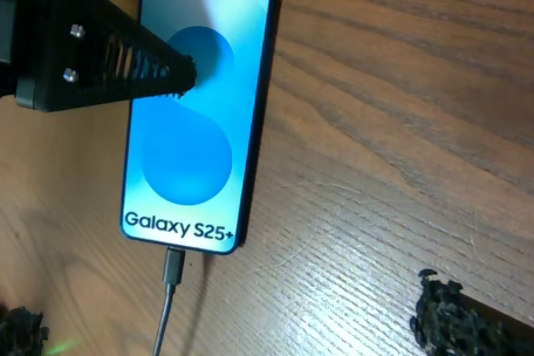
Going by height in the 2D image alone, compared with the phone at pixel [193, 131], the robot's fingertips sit lower.
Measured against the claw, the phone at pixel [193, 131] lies left.
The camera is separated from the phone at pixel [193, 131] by 227 mm.
